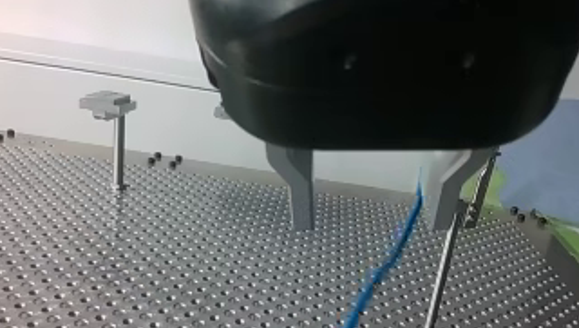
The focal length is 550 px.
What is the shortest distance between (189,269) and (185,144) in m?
0.815

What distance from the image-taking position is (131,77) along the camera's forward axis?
1.265 metres

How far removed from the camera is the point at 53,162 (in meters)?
0.733

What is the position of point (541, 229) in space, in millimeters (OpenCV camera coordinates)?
(345, 89, 730)

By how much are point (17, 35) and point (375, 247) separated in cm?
123.8

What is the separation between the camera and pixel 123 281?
1.540ft

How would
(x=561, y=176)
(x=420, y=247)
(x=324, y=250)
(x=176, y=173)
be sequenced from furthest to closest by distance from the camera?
(x=561, y=176) → (x=176, y=173) → (x=420, y=247) → (x=324, y=250)

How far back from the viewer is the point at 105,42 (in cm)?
148.0

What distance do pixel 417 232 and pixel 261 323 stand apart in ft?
0.963

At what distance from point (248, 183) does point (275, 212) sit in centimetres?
10.3

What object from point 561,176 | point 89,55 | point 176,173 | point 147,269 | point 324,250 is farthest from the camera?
point 89,55

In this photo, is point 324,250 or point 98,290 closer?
point 98,290

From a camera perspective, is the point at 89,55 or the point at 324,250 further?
the point at 89,55

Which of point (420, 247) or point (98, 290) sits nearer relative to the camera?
point (98, 290)

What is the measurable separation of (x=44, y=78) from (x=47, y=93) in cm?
3.2

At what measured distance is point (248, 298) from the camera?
47.0 centimetres

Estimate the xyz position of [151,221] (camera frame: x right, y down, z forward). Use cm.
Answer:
(-14.7, 6.2, 59.5)

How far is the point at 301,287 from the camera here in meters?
0.493

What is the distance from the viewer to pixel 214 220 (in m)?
0.619

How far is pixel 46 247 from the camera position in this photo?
50.9cm

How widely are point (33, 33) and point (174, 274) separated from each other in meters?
1.222

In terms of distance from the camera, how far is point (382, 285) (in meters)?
0.518

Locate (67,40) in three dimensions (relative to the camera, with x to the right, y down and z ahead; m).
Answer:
(-0.567, -0.314, 1.488)
